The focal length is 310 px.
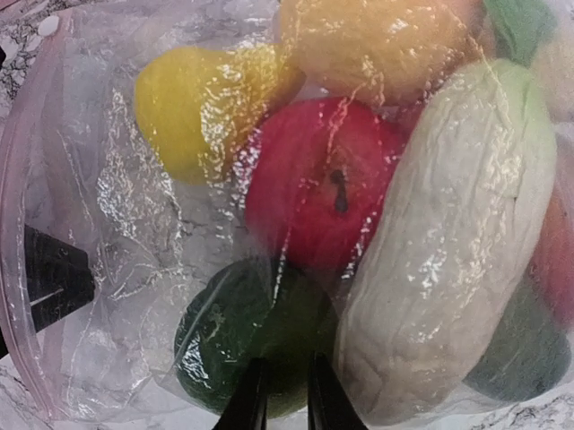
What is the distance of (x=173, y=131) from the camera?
0.404 feet

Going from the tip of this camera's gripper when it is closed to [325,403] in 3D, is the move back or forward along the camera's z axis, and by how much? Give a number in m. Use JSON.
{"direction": "back", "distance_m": 0.026}

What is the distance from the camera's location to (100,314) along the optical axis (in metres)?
0.167

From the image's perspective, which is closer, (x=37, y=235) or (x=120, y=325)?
(x=37, y=235)

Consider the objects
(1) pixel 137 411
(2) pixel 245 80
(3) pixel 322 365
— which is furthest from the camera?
(1) pixel 137 411

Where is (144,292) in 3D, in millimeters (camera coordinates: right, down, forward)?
(-81, 48, 170)

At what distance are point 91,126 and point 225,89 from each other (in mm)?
140

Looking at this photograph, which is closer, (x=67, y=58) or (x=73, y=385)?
(x=73, y=385)

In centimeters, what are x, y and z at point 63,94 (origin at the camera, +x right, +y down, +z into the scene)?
(-17.7, -9.6, 19.6)

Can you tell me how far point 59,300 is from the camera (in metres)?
0.114

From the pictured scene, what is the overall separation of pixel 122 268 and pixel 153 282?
0.024 m

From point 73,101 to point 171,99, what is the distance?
0.145 metres

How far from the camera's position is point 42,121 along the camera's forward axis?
0.191m

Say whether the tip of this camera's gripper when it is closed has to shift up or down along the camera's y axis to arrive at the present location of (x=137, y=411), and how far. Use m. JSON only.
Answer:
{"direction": "down", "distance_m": 0.076}

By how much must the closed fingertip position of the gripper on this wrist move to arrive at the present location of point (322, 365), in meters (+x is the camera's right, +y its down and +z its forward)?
(0.010, -0.006, -0.010)

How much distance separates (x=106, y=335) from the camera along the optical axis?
0.541 ft

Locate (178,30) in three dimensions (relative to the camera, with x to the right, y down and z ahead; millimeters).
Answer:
(-79, -142, 204)

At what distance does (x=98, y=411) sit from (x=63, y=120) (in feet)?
0.708

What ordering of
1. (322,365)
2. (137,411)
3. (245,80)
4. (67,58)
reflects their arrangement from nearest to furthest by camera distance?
(322,365), (245,80), (137,411), (67,58)

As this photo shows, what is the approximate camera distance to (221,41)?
0.650 feet

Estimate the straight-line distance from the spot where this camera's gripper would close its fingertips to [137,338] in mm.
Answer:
117

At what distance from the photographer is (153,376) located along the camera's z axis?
16.0cm

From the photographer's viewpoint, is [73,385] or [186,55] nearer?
[186,55]

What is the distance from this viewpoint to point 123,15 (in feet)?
0.688

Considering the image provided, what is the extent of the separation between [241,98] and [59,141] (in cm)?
16.9

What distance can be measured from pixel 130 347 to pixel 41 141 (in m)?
0.171

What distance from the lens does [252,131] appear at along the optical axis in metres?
0.120
